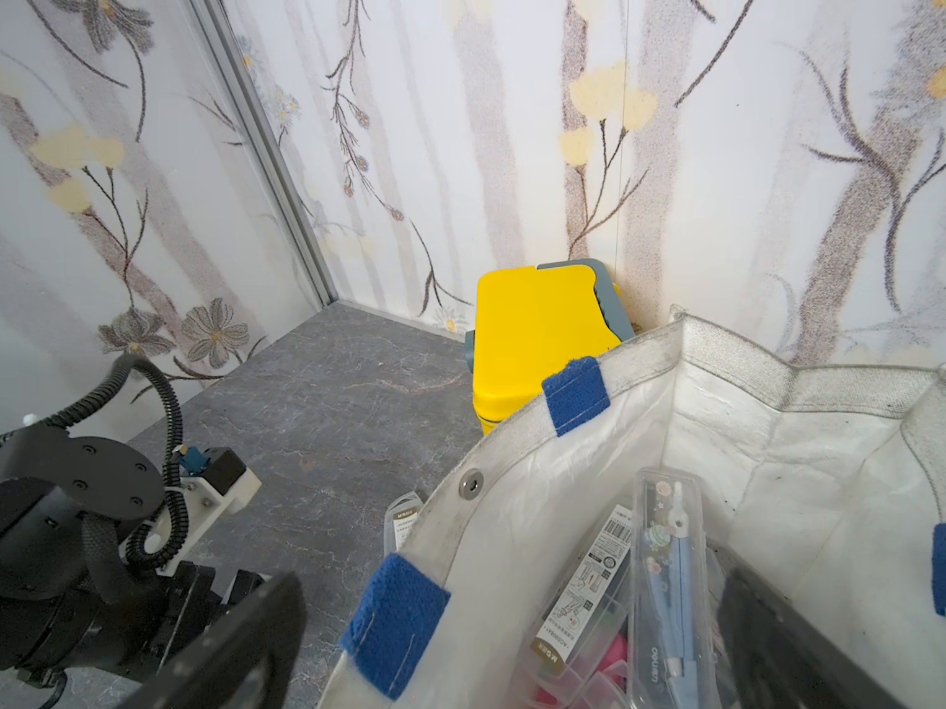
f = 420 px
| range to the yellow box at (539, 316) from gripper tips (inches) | 14.4 |
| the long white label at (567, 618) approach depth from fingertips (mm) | 111 |
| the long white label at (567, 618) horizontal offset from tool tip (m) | right by 0.040 |
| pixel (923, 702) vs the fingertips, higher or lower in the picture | lower |
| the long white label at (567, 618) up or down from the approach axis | down |
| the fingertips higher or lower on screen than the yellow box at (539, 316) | lower |
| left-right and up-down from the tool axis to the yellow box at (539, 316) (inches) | right by 1.4 and down by 2.8 |
